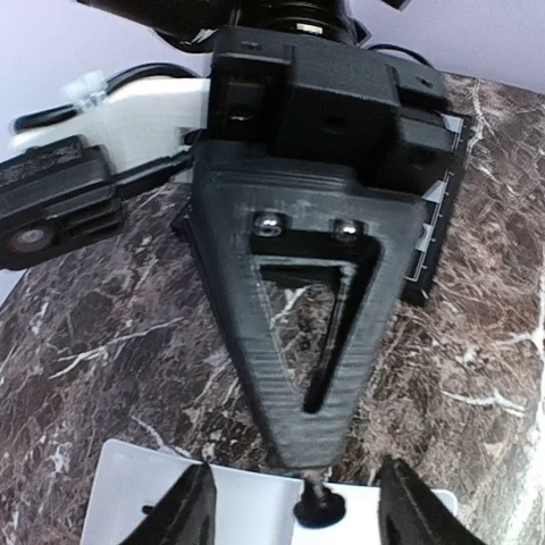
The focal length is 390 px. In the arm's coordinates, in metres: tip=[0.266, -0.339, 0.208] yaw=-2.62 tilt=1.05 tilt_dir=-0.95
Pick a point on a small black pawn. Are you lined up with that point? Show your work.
Small black pawn: at (318, 510)
Going straight down, the gripper lands at: (297, 480)
Offset right in the picture ≈ 0.003 m
Offset up in the picture ≈ -0.009 m
Picture right, in the arm's axes = (cos(yaw), sin(yaw)) = (cos(-2.62), sin(-2.62)) = (-0.867, -0.498)
Picture up, in the arm's axes = (-sin(yaw), cos(yaw)) = (0.498, -0.867)
Move = offset right × picture right + offset up × picture up = 0.003 × (-0.867, -0.498) + (-0.009) × (0.498, -0.867) = (-0.007, 0.006) m
New position = tip + move = (0.266, -0.339) + (-0.007, 0.006) = (0.259, -0.333) m
Length of the move = √((-0.007)² + 0.006²) = 0.009 m
Lined up (within 0.02 m)? 0.009 < 0.02, so yes
